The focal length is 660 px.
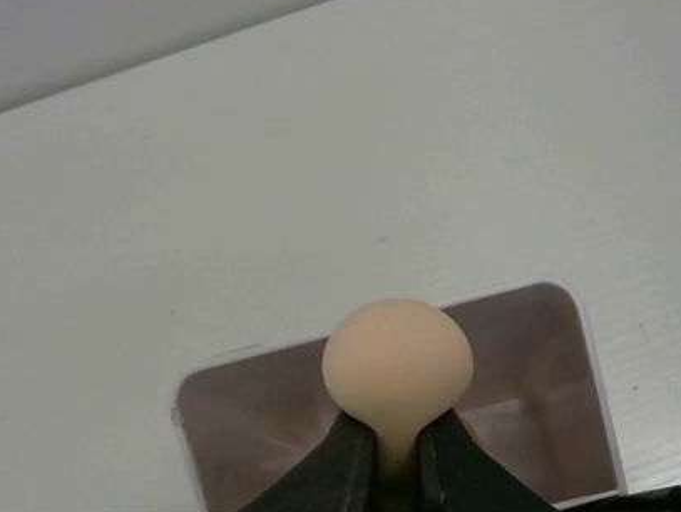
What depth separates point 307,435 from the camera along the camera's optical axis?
6.47 inches

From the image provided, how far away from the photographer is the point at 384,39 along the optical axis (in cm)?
34.1

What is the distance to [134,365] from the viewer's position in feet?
0.994

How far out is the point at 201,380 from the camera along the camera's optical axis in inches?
6.29

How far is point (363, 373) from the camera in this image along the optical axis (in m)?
0.117

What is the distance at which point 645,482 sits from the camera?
23.8cm

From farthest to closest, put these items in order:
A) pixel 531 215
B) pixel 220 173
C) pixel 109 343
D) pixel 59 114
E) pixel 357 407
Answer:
pixel 59 114 > pixel 220 173 > pixel 109 343 > pixel 531 215 > pixel 357 407

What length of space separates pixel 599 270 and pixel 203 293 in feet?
0.582

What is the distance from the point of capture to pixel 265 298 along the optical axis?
302 millimetres

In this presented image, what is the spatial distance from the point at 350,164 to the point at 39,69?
171mm

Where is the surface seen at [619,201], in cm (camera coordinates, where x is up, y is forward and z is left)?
(2.4, 28.2, -12.3)

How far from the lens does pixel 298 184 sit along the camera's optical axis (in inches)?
12.60

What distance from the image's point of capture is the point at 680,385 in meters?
0.248

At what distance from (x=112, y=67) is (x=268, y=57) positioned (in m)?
0.084

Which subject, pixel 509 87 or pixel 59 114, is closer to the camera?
pixel 509 87

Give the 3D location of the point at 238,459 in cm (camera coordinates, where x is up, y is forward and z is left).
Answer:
(-5.2, 16.8, 2.6)

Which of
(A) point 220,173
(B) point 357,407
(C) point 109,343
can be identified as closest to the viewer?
(B) point 357,407

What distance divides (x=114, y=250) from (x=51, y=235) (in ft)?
0.119

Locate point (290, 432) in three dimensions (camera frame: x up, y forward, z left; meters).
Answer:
(-0.044, 0.164, 0.013)

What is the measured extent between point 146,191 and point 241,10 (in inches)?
4.16

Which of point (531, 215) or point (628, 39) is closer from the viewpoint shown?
point (531, 215)

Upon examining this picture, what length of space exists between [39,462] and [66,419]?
0.021 metres
